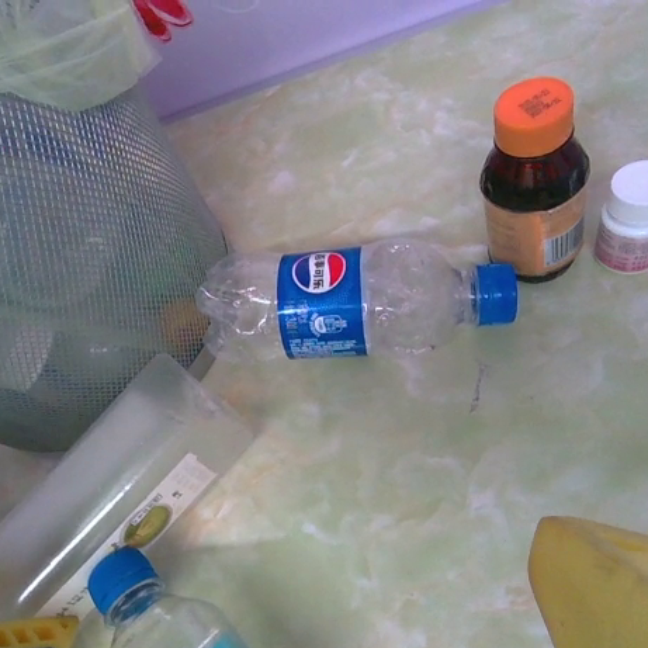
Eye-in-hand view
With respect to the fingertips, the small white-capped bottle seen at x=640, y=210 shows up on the right side of the frame.
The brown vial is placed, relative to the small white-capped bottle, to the left in this shot.
